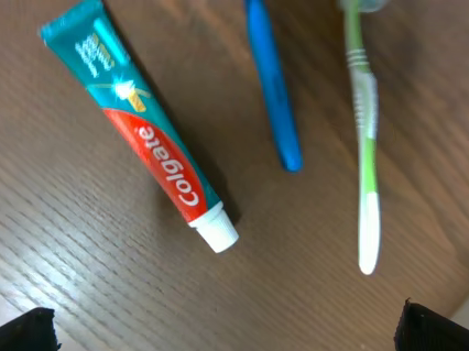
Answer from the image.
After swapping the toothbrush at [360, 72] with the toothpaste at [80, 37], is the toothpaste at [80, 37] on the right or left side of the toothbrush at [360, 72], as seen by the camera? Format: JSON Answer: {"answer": "right"}
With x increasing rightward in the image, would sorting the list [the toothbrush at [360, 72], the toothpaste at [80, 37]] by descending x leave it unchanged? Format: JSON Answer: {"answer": "yes"}
